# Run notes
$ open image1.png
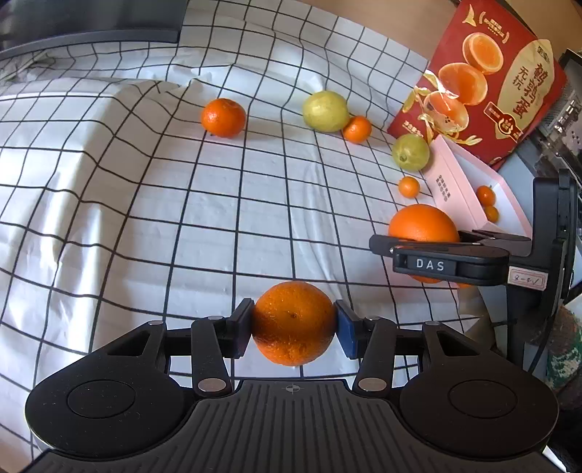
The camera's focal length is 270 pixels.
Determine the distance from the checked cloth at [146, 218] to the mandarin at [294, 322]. approximately 15.3 centimetres
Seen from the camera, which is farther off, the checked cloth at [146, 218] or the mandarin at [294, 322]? the checked cloth
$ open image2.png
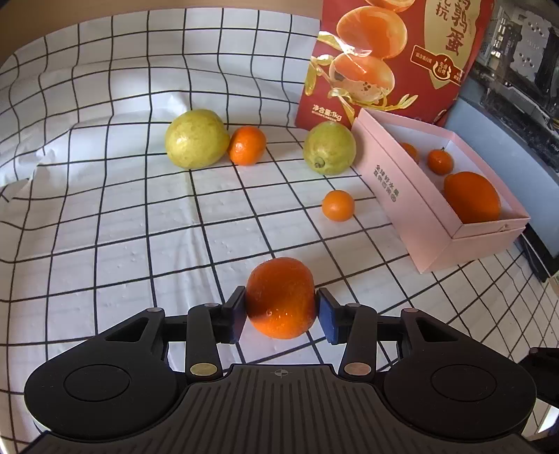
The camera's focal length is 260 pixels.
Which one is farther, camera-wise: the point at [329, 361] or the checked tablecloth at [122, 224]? the checked tablecloth at [122, 224]
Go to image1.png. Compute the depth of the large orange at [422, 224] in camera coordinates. approximately 21.9 centimetres
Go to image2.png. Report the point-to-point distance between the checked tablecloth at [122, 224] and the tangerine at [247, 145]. approximately 13.8 centimetres
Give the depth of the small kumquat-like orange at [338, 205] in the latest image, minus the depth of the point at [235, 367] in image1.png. 6.6 centimetres
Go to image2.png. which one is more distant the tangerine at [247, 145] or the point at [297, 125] the point at [297, 125]
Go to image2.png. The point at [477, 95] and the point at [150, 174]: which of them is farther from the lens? the point at [477, 95]
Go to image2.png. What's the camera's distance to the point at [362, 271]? approximately 20.8 centimetres
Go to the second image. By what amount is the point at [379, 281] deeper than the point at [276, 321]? approximately 8.0 centimetres
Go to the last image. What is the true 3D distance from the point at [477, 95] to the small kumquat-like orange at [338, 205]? approximately 42.3 centimetres
